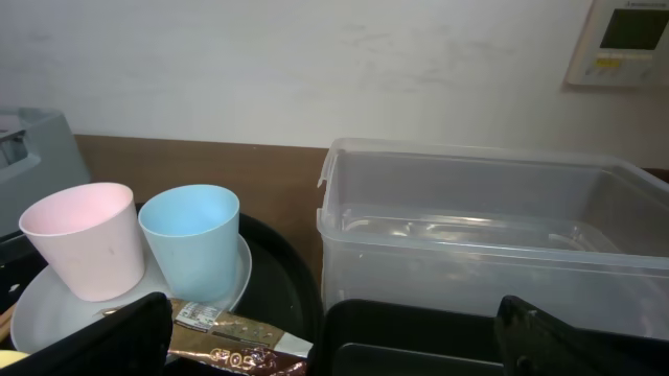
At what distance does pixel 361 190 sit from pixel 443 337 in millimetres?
203

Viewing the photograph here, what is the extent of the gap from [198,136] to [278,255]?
0.383 m

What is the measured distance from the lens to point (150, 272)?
0.329 metres

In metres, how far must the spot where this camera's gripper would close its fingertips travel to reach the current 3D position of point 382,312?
0.180

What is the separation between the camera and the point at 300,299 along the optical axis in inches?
12.13

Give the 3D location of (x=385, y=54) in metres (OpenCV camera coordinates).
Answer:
(0.087, -0.214, 0.546)

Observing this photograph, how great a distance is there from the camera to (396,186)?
1.373 feet

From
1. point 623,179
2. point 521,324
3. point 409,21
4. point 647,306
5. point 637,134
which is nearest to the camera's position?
point 521,324

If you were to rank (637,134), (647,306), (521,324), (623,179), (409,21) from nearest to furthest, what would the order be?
(521,324) → (647,306) → (623,179) → (409,21) → (637,134)

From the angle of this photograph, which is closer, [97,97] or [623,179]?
[623,179]

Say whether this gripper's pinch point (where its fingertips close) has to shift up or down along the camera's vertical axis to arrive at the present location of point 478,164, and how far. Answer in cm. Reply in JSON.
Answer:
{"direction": "up", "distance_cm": 6.2}

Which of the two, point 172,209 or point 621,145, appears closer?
point 172,209

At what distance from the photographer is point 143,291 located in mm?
308

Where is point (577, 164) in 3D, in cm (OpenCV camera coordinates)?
(28.4, -2.6, 38.7)

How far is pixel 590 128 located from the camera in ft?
1.925

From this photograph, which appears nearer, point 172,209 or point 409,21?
point 172,209

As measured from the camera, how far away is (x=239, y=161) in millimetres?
574

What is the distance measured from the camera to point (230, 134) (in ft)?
2.067

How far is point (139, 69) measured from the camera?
1.906ft

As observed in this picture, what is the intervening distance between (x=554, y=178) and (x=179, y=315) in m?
0.419

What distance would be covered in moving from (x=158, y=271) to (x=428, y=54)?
487mm

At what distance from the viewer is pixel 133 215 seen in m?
0.277

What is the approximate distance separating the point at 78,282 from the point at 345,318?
0.218 meters

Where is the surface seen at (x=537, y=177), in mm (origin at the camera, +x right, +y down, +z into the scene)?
(245, -12, 400)

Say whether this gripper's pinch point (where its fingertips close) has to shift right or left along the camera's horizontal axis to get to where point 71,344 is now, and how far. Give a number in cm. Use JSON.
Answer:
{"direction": "left", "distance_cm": 4.9}

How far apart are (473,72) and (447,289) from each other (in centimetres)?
41.9

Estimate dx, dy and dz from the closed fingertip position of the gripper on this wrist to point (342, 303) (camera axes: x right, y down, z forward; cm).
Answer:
(0.9, 5.4, 16.3)
